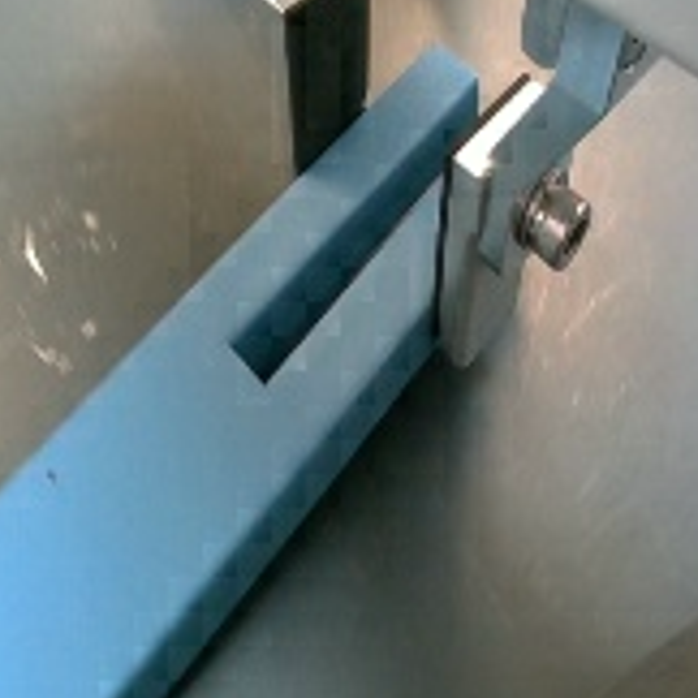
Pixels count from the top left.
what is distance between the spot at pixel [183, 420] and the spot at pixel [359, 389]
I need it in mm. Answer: 34
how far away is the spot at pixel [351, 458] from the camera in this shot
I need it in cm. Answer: 14
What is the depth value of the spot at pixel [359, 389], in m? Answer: 0.13
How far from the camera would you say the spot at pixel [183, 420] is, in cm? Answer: 13
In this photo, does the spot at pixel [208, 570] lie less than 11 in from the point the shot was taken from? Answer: Yes.
